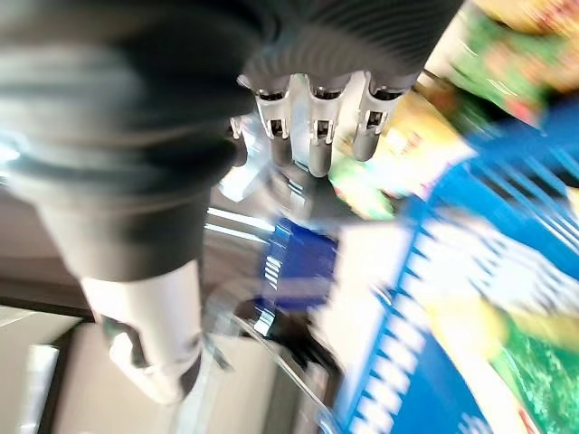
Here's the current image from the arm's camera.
Q1. Which has the larger distance to the camera, the spot at pixel (258, 89) or the spot at pixel (93, 259)?
A1. The spot at pixel (258, 89).

